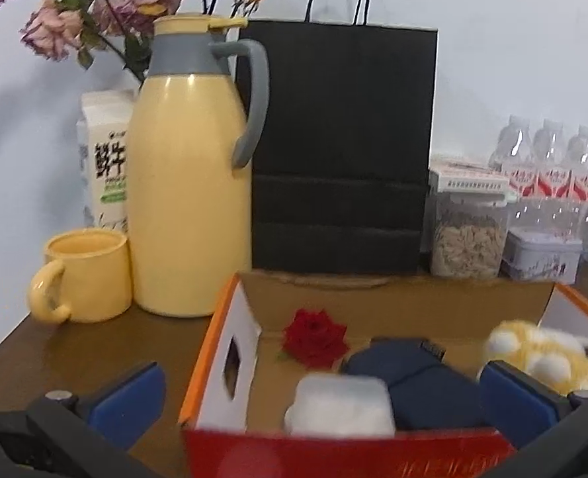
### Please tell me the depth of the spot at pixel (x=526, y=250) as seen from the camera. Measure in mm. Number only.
625

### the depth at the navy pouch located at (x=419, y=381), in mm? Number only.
352

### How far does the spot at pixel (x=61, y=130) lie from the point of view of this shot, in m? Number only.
0.724

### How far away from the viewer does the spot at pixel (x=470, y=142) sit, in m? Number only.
0.720

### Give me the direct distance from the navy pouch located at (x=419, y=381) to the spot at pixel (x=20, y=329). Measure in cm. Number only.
40.8

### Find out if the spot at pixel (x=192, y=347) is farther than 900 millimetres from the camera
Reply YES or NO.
NO

